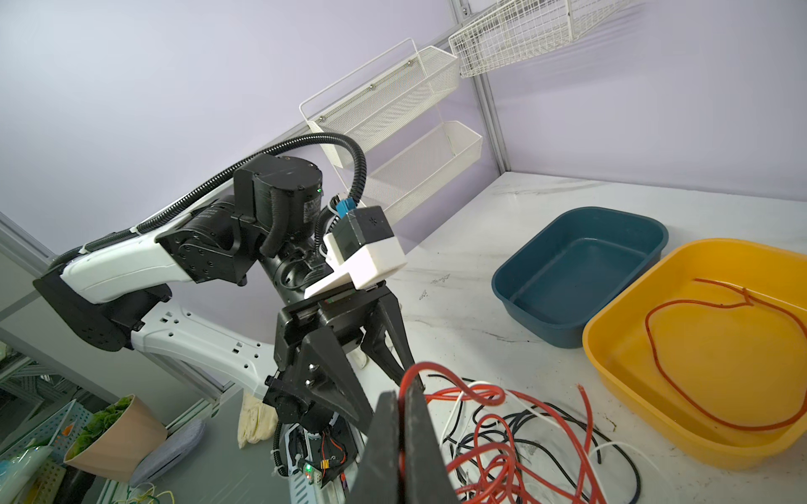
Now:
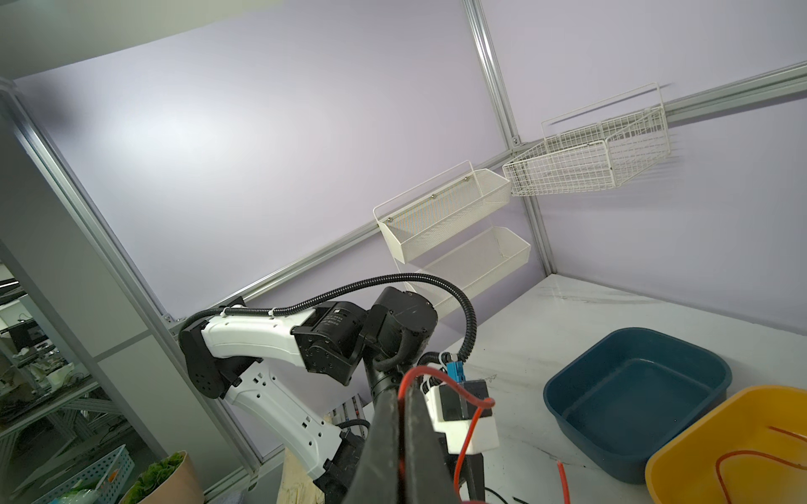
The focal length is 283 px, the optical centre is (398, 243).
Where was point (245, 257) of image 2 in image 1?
[142, 177]
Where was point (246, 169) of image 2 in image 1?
[109, 54]
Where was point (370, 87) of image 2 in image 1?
out of view
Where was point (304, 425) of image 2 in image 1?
[235, 351]
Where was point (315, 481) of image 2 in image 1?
[264, 399]
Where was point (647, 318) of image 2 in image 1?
[593, 199]
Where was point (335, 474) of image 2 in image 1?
[280, 387]
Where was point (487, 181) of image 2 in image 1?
[434, 62]
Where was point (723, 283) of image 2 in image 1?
[667, 154]
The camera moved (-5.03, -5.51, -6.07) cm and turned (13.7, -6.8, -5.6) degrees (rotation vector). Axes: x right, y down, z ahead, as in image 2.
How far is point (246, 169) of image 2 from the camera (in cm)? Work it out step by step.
In image 1: (109, 54)
Lens distortion: small, but non-square pixels can throw off triangulation
Depth by eye ≈ 66.3 cm
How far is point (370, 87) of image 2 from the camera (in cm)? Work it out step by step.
In image 1: out of view, so can't triangulate
Depth by eye ≈ 72.9 cm
